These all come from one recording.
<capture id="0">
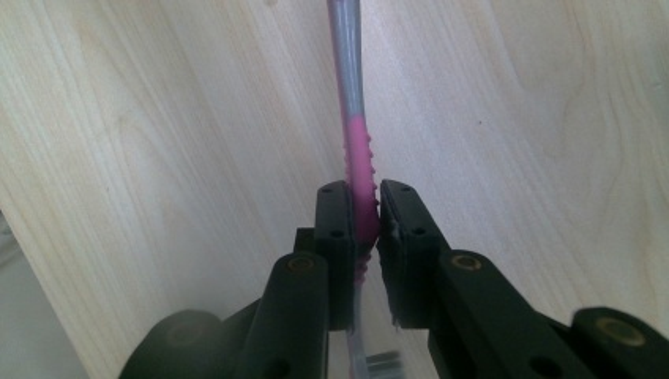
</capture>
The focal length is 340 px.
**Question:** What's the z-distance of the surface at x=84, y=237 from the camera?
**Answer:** About 15.4 centimeters.

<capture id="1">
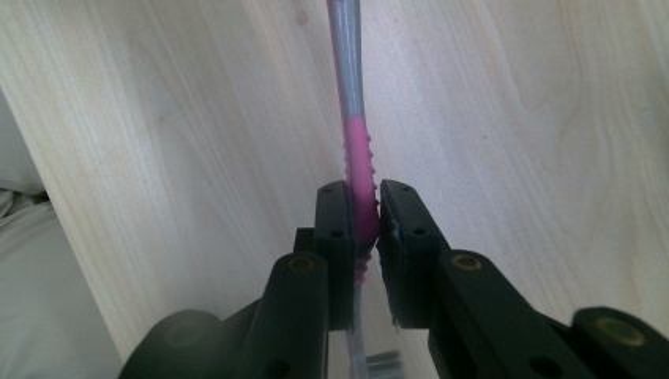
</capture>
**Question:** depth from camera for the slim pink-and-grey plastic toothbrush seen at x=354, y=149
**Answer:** About 9.7 centimeters.

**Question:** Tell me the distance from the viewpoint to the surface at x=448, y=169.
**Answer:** About 16.1 centimeters.

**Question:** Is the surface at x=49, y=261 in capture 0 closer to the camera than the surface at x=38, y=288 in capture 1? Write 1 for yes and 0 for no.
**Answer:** 1

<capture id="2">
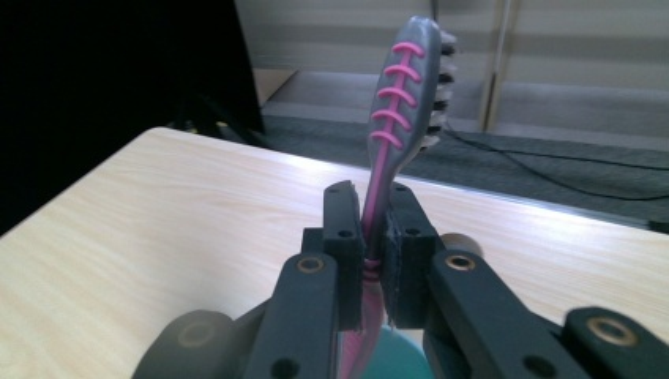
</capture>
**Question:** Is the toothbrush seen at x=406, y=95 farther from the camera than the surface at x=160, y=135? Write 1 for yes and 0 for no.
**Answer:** 0

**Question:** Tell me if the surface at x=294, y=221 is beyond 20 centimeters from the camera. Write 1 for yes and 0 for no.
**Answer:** 1

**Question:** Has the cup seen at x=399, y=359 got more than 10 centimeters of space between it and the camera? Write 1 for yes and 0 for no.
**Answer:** 1

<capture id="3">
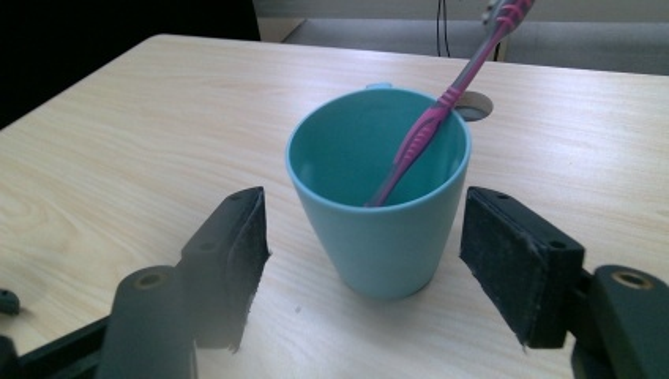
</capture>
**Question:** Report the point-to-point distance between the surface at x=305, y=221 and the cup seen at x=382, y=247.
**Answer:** About 11.8 centimeters.

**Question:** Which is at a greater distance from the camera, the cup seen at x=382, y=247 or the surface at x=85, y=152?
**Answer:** The surface at x=85, y=152.

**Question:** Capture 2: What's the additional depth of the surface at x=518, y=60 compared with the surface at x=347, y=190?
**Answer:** About 111.1 centimeters.

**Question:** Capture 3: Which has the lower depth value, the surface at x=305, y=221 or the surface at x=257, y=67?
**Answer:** The surface at x=305, y=221.

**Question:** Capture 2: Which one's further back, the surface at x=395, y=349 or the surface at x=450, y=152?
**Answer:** The surface at x=450, y=152.

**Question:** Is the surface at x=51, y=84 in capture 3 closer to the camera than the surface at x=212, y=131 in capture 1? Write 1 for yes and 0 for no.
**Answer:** 0

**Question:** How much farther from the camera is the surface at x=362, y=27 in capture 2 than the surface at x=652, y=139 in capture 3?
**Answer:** 108.8 centimeters.

